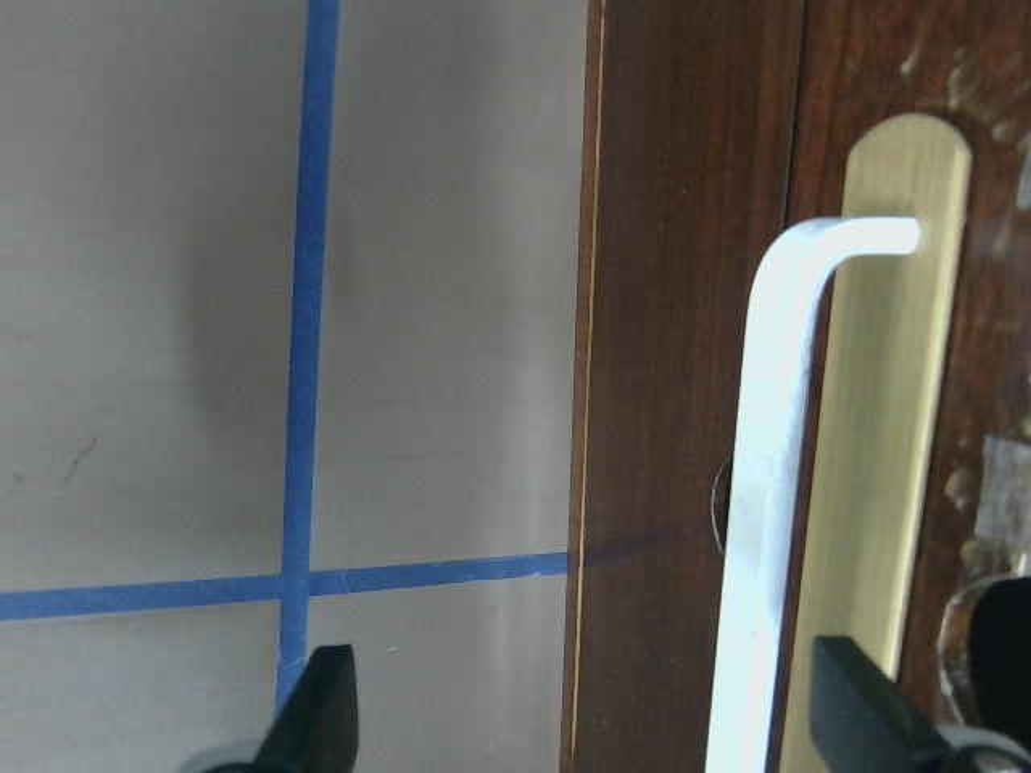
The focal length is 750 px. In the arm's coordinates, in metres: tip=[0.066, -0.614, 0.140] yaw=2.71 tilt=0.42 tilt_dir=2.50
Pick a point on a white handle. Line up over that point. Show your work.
White handle: at (799, 261)
Where the gripper would land: (409, 477)
Gap right in the picture ≈ 0.040 m
Gap up in the picture ≈ 0.082 m
Picture right, in the arm's axes = (cos(yaw), sin(yaw)) = (cos(2.71), sin(2.71)) = (-0.908, 0.418)
Picture up, in the arm's axes = (-sin(yaw), cos(yaw)) = (-0.418, -0.908)
Move = gap right × picture right + gap up × picture up = 0.040 × (-0.908, 0.418) + 0.082 × (-0.418, -0.908) = (-0.071, -0.058) m
Target = tip + move = (0.066, -0.614) + (-0.071, -0.058) = (-0.005, -0.672) m
Distance to move = √((-0.071)² + (-0.058)²) = 0.092 m
Already lined up (within 0.02 m)? 0.092 ≥ 0.02, so no
